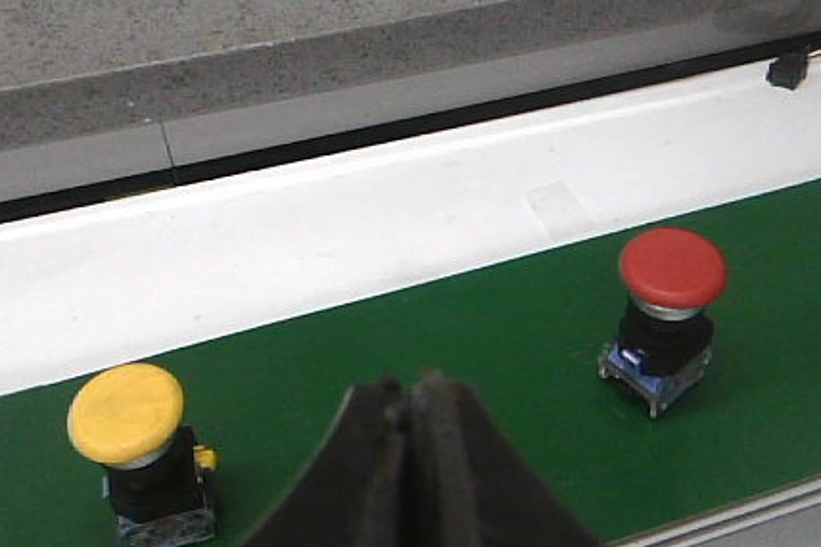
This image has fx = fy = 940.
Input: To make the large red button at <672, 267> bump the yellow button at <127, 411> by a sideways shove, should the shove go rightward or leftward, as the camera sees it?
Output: leftward
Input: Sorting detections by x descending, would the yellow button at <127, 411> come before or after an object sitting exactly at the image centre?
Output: after
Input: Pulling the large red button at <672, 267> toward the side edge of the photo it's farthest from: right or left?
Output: left
